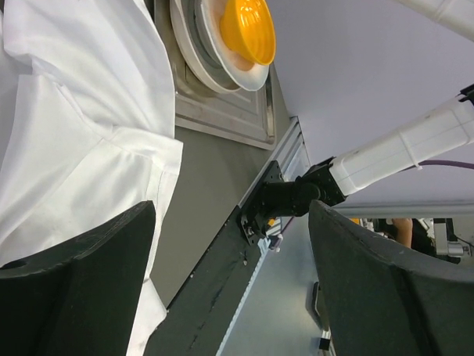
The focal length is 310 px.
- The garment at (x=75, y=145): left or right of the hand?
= left
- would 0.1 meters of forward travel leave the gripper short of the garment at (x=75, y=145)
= No.
